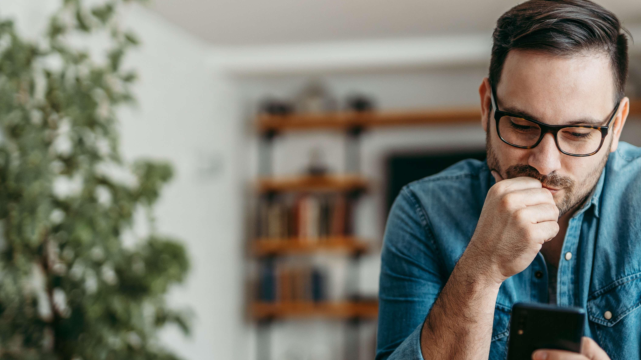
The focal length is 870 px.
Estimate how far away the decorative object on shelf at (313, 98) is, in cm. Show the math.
Edges: (293, 101), (338, 101)
True size ~ 31.0 cm
Size in the image = 338 - 293 = 45 px
Distance from the camera = focal length * true size / size in the image = 870 * 31.0 / 45 = 599.3 cm
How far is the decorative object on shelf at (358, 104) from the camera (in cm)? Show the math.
Edges: (345, 103), (374, 103)
True size ~ 19.7 cm
Size in the image = 374 - 345 = 29 px
Distance from the camera = focal length * true size / size in the image = 870 * 19.7 / 29 = 591.0 cm
